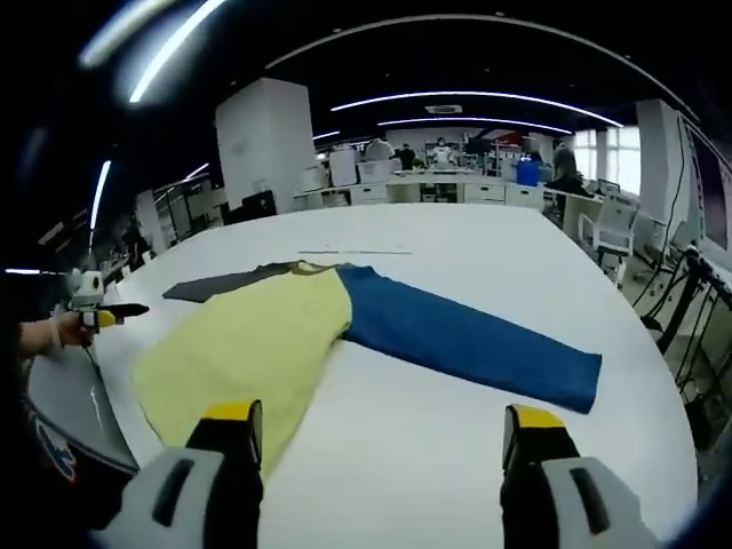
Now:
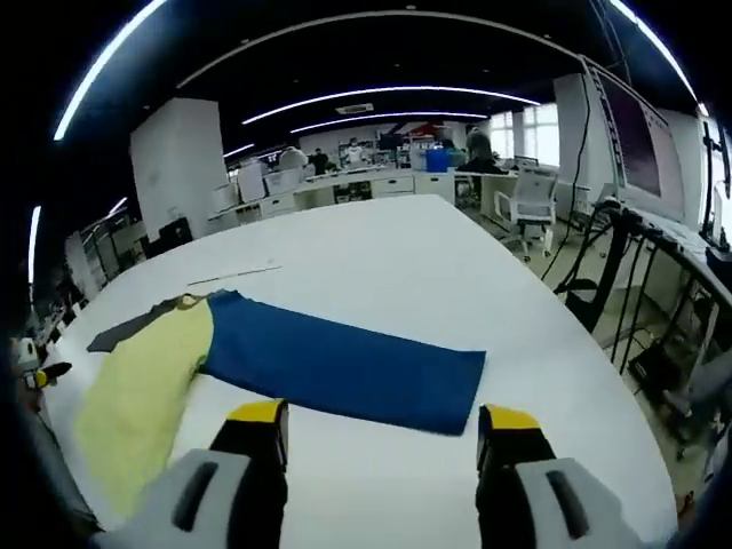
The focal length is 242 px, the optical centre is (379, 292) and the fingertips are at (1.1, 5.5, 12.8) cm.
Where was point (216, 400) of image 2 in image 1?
[365, 369]
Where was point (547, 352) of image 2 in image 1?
[634, 373]
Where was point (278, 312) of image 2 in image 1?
[417, 293]
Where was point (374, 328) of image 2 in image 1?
[506, 319]
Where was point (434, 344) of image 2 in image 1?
[560, 341]
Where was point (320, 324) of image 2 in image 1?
[460, 308]
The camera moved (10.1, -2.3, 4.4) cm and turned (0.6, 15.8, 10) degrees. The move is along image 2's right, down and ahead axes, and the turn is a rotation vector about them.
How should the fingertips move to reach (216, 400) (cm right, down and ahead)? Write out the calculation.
Same point in image 1: (365, 369)
Lens distortion: too large to triangulate
Depth by eye: about 19.2 cm
Right of the camera: about -17.0 cm
Down from the camera: about 11.4 cm
From the fingertips = (right, down, depth) - fingertips = (-17.0, 11.4, 19.2) - (1.1, 5.5, 12.8) = (-18.1, 5.9, 6.4) cm
If I closed now, would that point be between the fingertips? no
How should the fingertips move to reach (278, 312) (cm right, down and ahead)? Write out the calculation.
Same point in image 1: (417, 293)
Lens distortion: too large to triangulate
Depth by eye: about 31.5 cm
Right of the camera: about -14.0 cm
Down from the camera: about 2.9 cm
From the fingertips = (right, down, depth) - fingertips = (-14.0, 2.9, 31.5) - (1.1, 5.5, 12.8) = (-15.1, -2.6, 18.7) cm
If I closed now, would that point be between the fingertips? no
